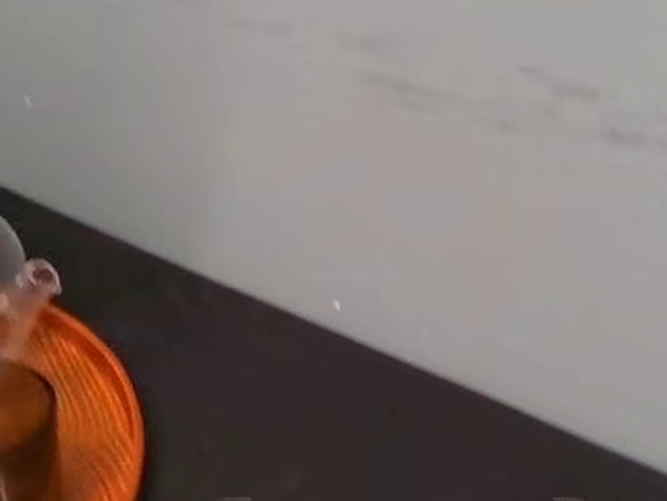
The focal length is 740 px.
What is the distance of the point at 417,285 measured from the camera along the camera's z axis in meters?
0.45

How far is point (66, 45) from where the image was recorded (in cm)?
55.2

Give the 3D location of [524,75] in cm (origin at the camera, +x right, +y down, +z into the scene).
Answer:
(9.9, -9.0, 38.1)

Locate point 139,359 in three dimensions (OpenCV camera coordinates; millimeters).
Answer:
(-112, 64, 431)

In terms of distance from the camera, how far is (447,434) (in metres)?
0.40

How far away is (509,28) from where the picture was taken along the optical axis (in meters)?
0.38

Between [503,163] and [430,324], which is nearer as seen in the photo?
[503,163]

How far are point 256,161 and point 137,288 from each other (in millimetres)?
119

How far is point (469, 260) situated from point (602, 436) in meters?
0.13

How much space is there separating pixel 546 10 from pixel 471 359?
20.4 centimetres

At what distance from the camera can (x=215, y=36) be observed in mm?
477

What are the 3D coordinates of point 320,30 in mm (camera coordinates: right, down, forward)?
(-7, -127, 437)

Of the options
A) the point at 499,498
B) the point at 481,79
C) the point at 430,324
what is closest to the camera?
the point at 499,498

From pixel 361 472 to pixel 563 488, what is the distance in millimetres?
106

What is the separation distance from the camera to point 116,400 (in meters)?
0.39

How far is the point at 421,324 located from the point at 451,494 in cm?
12.7

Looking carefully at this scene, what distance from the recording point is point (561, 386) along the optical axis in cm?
42.0

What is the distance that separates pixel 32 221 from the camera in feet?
1.91

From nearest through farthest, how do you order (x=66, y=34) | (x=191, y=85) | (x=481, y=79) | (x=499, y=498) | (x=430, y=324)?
(x=499, y=498), (x=481, y=79), (x=430, y=324), (x=191, y=85), (x=66, y=34)

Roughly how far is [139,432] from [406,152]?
212 millimetres

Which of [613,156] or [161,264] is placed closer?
[613,156]

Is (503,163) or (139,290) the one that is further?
(139,290)

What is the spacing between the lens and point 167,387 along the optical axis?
0.41 meters
